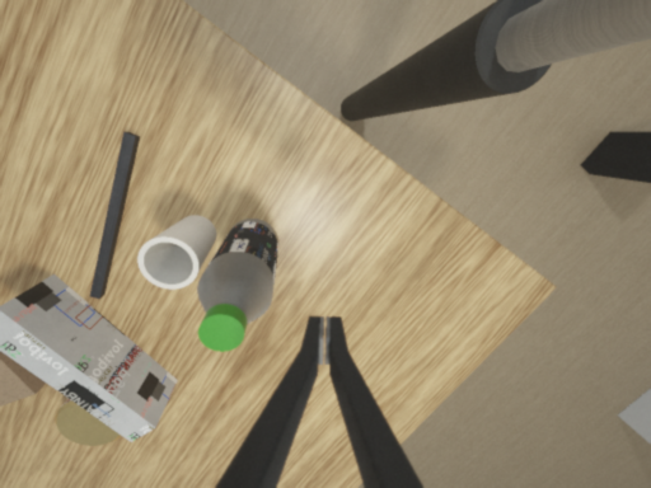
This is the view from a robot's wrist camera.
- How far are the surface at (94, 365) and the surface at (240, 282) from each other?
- ~245 millimetres.
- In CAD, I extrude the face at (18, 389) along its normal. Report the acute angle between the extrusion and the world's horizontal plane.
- ~89°.
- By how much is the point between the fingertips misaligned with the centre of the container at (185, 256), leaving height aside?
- ~130 millimetres.
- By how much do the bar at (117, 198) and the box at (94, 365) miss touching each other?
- ~17 millimetres.
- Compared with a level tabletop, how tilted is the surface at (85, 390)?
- ~0°.
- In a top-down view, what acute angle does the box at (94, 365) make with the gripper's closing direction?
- ~57°.
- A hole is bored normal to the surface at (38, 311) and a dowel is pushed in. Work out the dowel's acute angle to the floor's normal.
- ~90°.
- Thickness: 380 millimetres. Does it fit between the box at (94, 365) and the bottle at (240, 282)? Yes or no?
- No.
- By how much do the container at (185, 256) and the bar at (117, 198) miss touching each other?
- ~57 millimetres.
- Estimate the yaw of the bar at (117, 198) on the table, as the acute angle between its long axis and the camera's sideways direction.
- ~66°.
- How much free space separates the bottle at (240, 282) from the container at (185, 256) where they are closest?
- ~9 millimetres.
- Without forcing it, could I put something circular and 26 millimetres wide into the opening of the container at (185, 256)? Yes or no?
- Yes.
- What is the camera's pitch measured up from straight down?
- ~22°.
